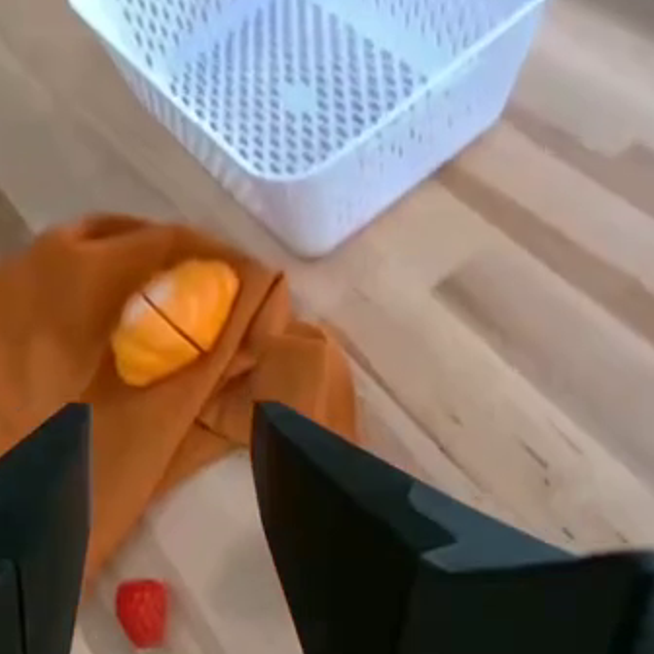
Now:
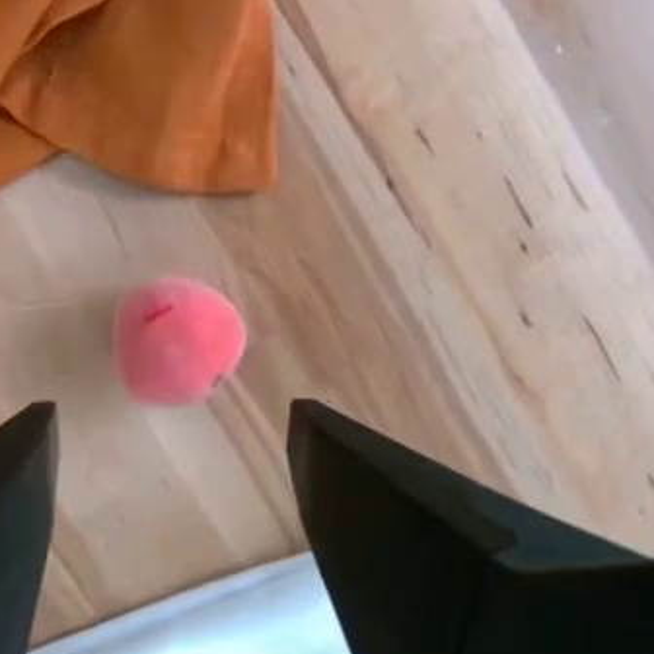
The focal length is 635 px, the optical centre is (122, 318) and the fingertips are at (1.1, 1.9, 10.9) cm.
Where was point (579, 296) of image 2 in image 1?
[599, 515]
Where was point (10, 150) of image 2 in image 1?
[208, 446]
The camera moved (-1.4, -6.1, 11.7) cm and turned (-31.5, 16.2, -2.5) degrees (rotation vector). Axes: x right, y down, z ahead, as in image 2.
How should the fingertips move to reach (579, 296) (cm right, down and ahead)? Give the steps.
In image 1: (599, 515)
Lens distortion: small
With the camera's turn undone = (599, 515) rotated by (31.5, -16.2, 2.5) degrees = (354, 166)
Disparity in x = 354 - 579 = -225 px
Pixels from centre = 354 - 122 = 232 px
Depth = (focal length * move right - pixels from centre * move ahead) / disparity = (635 * (-1.4) - 232 * 11.7) / (-225) = (-889 - 2714.4) / (-225) = -3603.4 / (-225) = 16.0 cm
Right of the camera ≈ 11.7 cm
Down from the camera ≈ -0.6 cm
Offset = (right, down, depth) - fingertips = (11.7, -0.6, 16.0) - (1.1, 1.9, 10.9) = (10.6, -2.5, 5.1) cm
Would closing now pinch that exact spot? no
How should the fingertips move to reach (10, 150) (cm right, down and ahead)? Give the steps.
In image 1: (208, 446)
Lens distortion: small
With the camera's turn undone = (208, 446) rotated by (31.5, -16.2, 2.5) degrees = (24, 83)
Disparity in y = 83 - 150 = -67 px
Pixels from centre = 83 - 318 = -235 px
Depth = (focal length * move down - pixels from centre * move ahead) / disparity = (635 * (-6.1) - (-235) * 11.7) / (-67) = (-3873.5 - (-2749.5)) / (-67) = -1124 / (-67) = 16.8 cm
Right of the camera = (x - centre x) * depth / focal length = (10 - 122) * 16.8 / 635 = -3.0 cm
Down from the camera = (y - centre y) * depth / focal length = (150 - 318) * 16.8 / 635 = -4.4 cm
Offset = (right, down, depth) - fingertips = (-3.0, -4.4, 16.8) - (1.1, 1.9, 10.9) = (-4.1, -6.3, 5.9) cm
Would closing now pinch that exact spot? no
